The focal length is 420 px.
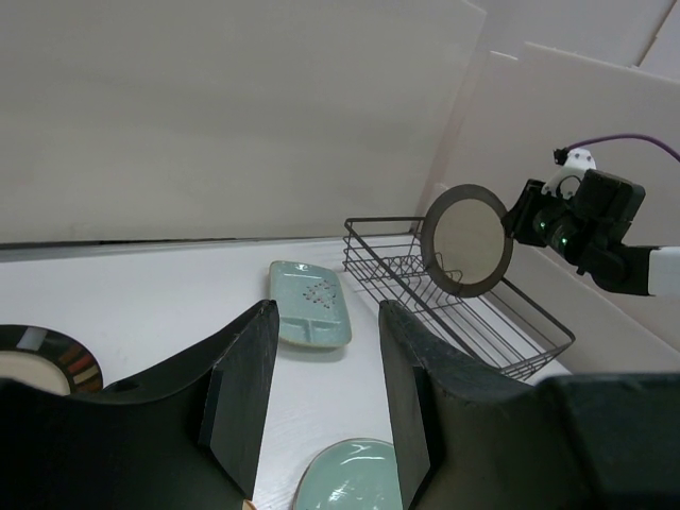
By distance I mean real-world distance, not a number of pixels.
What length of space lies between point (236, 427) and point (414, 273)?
87.9 cm

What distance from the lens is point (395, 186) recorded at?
3.450ft

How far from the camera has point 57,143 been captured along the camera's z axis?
0.603 meters

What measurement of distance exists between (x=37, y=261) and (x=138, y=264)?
13.9cm

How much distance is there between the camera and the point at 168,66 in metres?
0.626

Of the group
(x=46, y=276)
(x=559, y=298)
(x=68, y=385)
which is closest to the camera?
(x=68, y=385)

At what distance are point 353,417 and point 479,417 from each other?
1.818 feet

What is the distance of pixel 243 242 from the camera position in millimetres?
853

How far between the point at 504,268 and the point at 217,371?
732mm

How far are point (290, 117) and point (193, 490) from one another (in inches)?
30.78

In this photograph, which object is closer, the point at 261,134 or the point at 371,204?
the point at 261,134

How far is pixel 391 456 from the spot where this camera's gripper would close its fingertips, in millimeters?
435

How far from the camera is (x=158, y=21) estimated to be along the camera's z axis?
1.923 ft

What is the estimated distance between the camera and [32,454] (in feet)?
0.125

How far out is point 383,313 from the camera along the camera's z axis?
135 mm

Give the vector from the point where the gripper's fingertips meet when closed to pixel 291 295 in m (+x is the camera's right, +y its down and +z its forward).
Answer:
(-0.085, 0.045, 0.583)

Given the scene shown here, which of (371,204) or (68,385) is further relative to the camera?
(371,204)

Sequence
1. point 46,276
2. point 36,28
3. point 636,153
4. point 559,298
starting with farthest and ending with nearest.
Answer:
point 559,298
point 636,153
point 46,276
point 36,28

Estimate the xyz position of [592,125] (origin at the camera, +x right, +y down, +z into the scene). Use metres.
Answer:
(0.478, -0.259, 0.789)

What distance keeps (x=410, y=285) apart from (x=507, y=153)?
14.61 inches

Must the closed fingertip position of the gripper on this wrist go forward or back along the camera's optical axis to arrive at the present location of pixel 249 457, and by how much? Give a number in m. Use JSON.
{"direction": "back", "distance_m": 0.044}

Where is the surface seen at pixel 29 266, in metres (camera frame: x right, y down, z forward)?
(-0.467, 0.008, 0.611)

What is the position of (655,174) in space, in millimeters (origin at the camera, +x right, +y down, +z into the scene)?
(541, -150, 713)

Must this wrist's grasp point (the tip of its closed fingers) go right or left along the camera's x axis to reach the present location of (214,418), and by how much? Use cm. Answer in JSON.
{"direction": "left", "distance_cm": 1.9}

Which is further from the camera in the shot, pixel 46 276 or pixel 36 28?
pixel 46 276

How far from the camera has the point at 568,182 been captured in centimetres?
58.9

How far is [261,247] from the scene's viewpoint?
0.852 m
